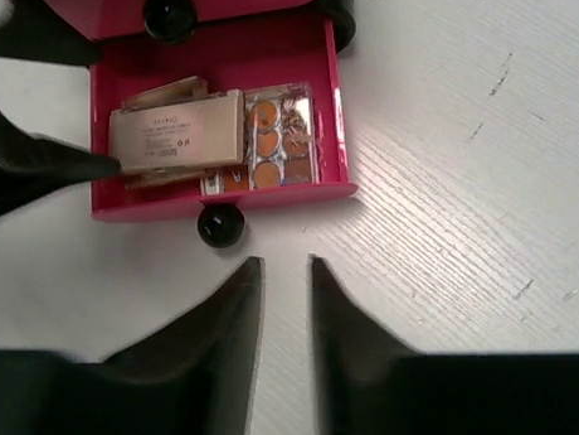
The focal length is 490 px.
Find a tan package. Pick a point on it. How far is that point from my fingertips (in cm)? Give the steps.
Where the fingertips would meet: at (285, 269), depth ≈ 14.9 cm
Tan package: at (193, 134), depth ≈ 31.1 cm
Ahead = object depth − fingertip depth = 31.1 − 14.9 = 16.2 cm
Right of the fingertips ≈ -6.5 cm
Down from the fingertips ≈ -6.7 cm
Straight-line distance = √(ahead² + right² + down²) = √(16.2² + (-6.5)² + (-6.7)²) = 18.7 cm
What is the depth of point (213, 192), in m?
0.331
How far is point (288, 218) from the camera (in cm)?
33.4
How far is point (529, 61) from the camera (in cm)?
32.3
